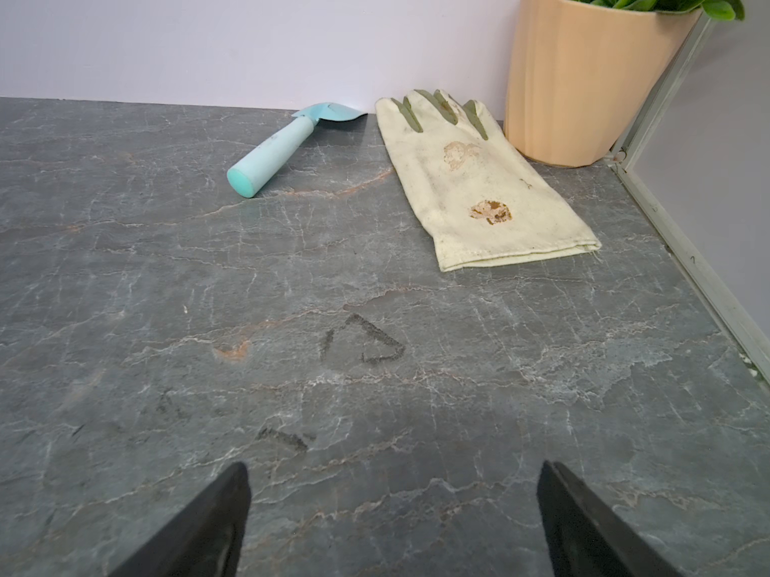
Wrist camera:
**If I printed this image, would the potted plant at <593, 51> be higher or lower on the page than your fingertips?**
In the image, the potted plant at <593, 51> appears higher than the fingertips.

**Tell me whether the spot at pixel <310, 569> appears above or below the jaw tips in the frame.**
The spot at pixel <310, 569> appears below the jaw tips in the frame.

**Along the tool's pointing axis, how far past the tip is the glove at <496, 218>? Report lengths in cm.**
About 20.7 cm.

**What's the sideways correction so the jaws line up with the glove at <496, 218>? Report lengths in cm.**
Estimate: 8.1 cm right.

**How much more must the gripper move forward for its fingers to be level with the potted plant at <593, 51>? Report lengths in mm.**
Approx. 241 mm.

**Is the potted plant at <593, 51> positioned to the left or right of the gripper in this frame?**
Looks like right.

